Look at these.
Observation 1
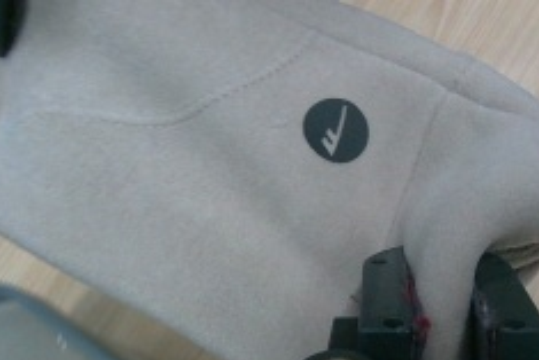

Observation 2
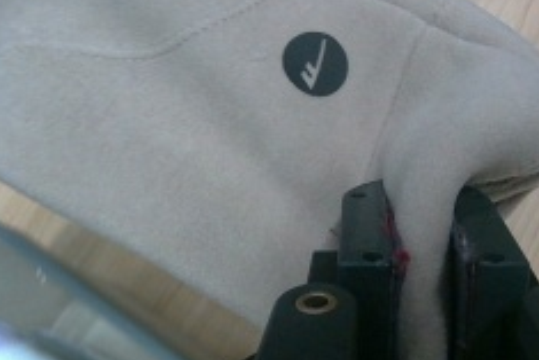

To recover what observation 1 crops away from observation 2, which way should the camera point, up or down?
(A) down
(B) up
A
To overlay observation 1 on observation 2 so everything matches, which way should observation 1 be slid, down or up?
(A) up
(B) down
A
